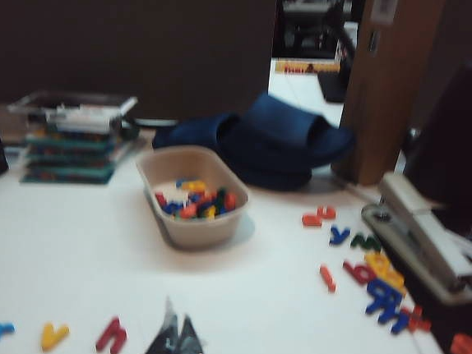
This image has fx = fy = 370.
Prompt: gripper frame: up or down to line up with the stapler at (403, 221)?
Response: Down.

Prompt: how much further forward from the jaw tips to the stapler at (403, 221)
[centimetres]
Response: About 27.7 cm.

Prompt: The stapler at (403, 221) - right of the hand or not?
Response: Yep.

